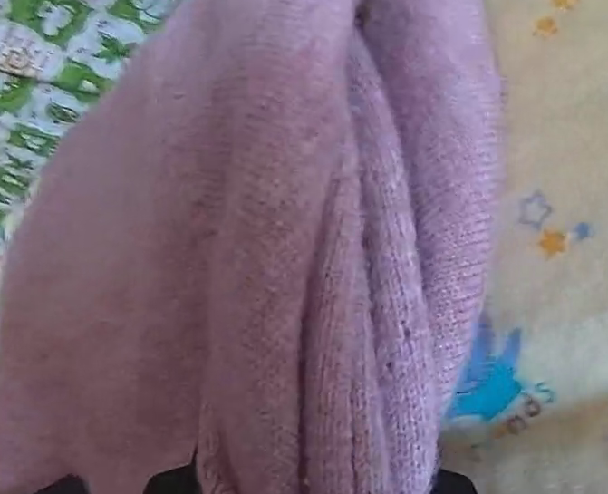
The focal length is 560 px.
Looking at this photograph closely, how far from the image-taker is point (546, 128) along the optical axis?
11.5 cm

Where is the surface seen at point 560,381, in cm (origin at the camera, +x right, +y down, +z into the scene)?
(5.4, 2.7, 10.5)

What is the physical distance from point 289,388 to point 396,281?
0.03 m

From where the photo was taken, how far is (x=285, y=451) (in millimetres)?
86

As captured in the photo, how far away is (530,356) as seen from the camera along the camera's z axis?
11.1 centimetres

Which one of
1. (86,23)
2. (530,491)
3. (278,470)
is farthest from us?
(86,23)

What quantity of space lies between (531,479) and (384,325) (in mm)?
53

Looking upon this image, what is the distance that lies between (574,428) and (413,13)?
0.333 ft

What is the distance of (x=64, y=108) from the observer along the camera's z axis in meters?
0.34

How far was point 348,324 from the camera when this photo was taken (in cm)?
9.1

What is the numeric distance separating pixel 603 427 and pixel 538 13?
99 mm

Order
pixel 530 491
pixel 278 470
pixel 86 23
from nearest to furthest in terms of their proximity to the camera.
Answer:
pixel 278 470
pixel 530 491
pixel 86 23

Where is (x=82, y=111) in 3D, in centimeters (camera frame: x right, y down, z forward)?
(-14.6, -9.2, 34.3)

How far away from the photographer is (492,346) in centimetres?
12.0

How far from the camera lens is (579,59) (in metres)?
0.11

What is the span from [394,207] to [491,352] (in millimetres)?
45

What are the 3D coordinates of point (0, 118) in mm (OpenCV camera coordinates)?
(-207, -91, 335)

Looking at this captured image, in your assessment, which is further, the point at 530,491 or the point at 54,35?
the point at 54,35

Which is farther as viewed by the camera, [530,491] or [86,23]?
[86,23]

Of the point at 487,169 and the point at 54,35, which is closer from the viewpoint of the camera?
the point at 487,169

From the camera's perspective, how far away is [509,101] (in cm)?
12.5

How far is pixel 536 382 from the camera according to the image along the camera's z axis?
0.360ft
